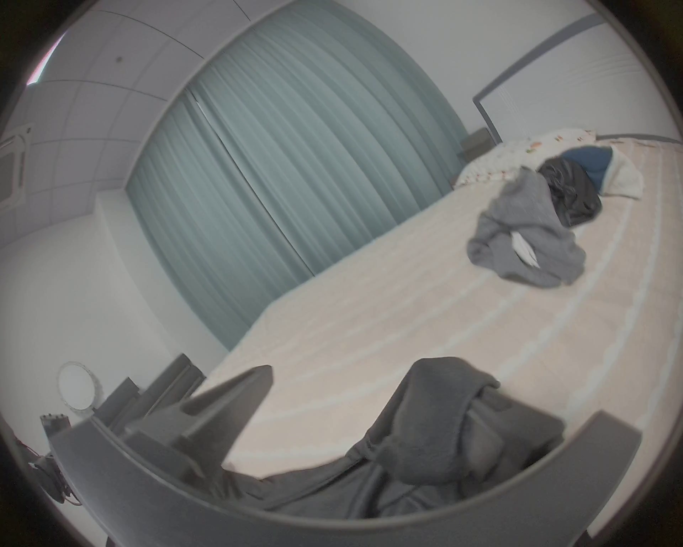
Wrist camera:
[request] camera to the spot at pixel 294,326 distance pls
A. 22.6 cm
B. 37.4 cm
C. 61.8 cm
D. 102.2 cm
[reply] C.
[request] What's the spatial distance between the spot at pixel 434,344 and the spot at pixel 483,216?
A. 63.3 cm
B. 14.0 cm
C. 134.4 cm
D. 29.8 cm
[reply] D.
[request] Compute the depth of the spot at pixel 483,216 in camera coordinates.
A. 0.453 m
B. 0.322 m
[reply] B.
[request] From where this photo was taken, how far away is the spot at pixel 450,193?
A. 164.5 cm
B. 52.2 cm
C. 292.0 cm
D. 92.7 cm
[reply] D.
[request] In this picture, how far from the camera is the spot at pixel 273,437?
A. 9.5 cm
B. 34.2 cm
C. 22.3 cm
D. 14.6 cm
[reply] C.
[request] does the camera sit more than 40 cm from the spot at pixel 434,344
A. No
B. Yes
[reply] A.
